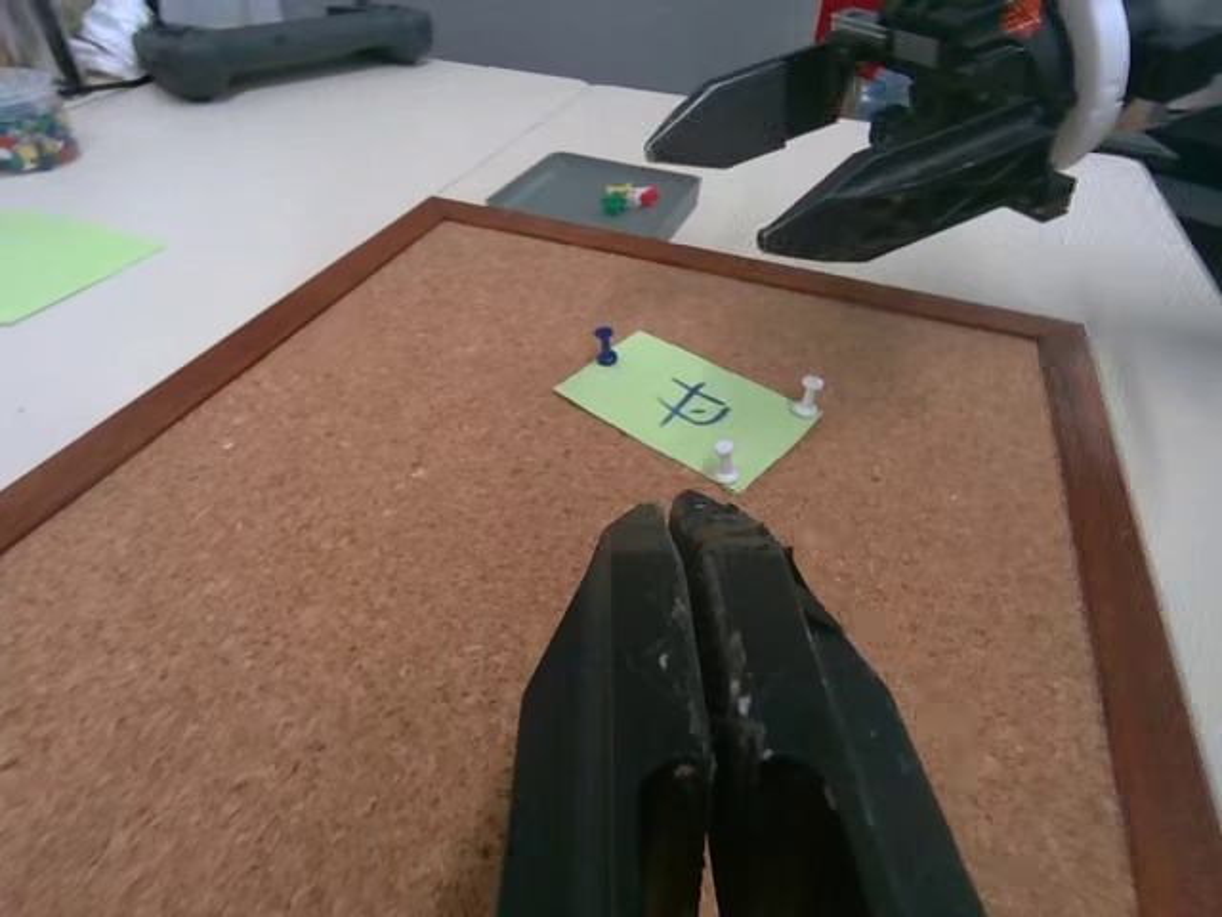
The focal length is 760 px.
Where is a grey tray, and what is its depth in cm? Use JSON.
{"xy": [592, 190], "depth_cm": 40.7}
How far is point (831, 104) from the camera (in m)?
0.25
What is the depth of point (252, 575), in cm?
18.3
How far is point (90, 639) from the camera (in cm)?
16.7
